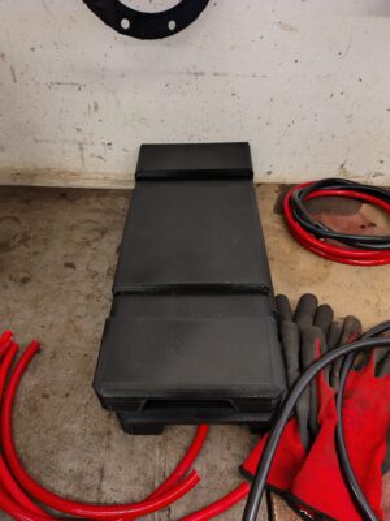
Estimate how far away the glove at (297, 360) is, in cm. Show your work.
Endpoints: (325, 304), (250, 479)
True span: about 22.9 cm
Apparent span = sqrt((325 - 250)^2 + (479 - 304)^2) = 190 px
Focal length: about 380 px
Distance = focal length * true span / apparent span = 380 * 22.9 / 190 = 45.8 cm
